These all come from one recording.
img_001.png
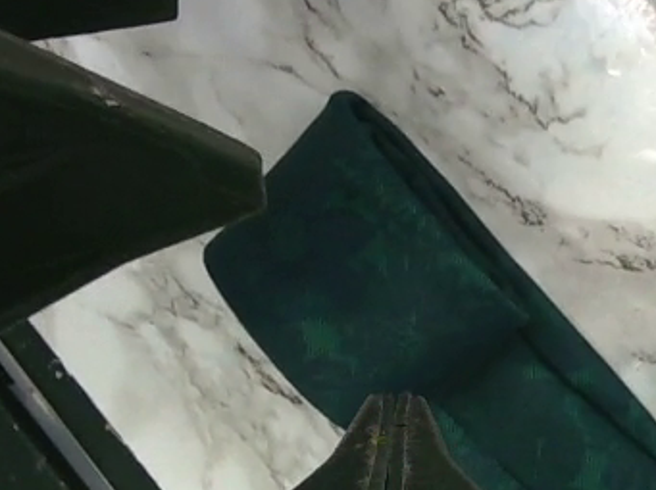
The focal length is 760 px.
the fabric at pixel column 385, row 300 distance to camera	0.186 m
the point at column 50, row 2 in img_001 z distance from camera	0.190 m
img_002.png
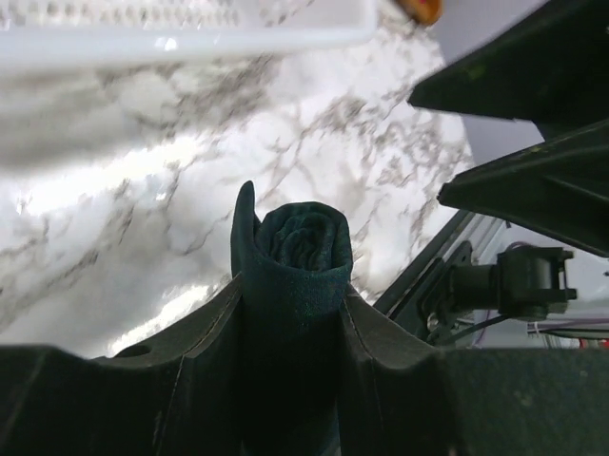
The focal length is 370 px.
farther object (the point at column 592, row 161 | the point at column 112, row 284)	The point at column 112, row 284
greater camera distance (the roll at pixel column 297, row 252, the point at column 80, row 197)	The point at column 80, row 197
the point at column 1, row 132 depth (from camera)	0.197 m
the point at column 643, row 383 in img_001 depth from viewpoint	0.200 m
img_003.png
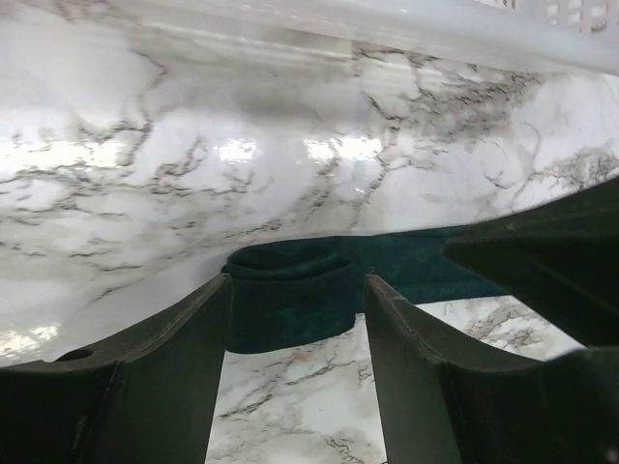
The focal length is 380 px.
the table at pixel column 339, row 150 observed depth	0.226 m
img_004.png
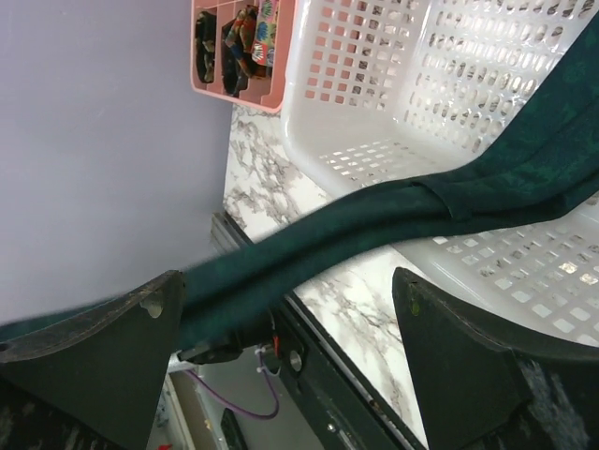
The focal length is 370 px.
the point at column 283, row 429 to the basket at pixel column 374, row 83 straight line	0.556 m
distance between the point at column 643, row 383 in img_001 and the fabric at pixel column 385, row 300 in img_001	0.079 m
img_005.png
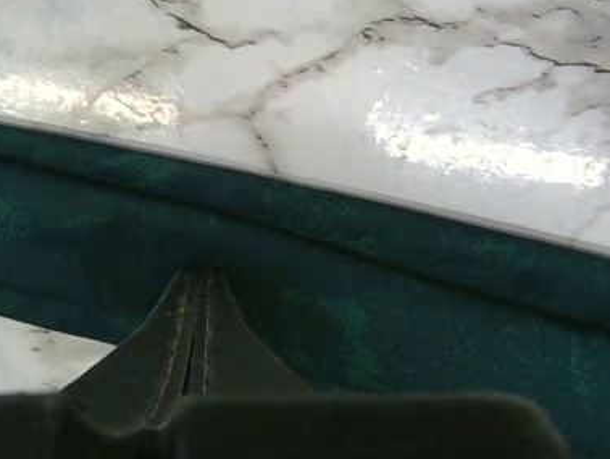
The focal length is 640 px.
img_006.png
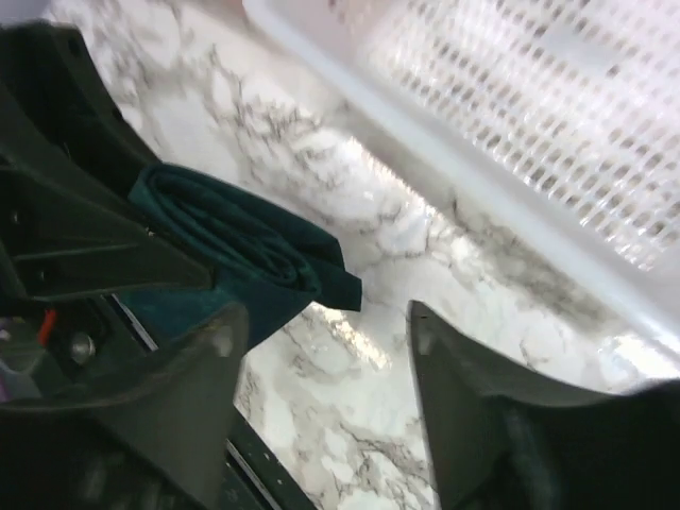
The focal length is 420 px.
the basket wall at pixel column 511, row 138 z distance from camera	0.293 m
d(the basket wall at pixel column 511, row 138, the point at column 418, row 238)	0.096 m
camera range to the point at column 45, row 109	0.170 m
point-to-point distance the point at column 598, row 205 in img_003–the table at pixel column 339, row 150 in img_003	0.132 m
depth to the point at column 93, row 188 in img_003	0.173 m
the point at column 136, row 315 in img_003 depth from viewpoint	0.186 m
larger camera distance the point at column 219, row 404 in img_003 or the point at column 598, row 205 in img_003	The point at column 219, row 404 in img_003
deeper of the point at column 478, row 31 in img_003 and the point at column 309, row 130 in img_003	The point at column 309, row 130 in img_003
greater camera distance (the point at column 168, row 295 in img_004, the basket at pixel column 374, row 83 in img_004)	The basket at pixel column 374, row 83 in img_004
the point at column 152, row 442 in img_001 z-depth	0.284 m
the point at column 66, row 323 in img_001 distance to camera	0.297 m
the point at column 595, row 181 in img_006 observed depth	0.272 m
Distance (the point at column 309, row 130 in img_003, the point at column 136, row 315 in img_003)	0.134 m
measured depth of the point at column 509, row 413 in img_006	0.061 m
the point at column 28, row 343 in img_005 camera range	0.163 m
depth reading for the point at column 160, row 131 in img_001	0.127 m
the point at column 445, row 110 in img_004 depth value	0.302 m
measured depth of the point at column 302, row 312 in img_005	0.154 m
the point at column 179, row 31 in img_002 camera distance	0.165 m
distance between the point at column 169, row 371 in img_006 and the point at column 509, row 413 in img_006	0.066 m
